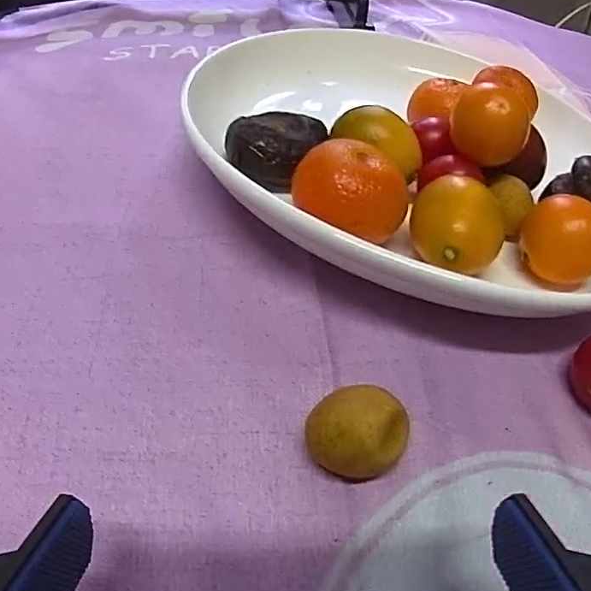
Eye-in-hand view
Determine the physical width of the small yellow fruit at [357, 428]. I need it in cm.
2.9

Quick one: the small yellow fruit at [357, 428] or the white plate at [320, 72], which is farther out from the camera?
white plate

how far is it the white plate at [320, 72] to the small yellow fruit at [357, 428]
I need it in cm.
24.6

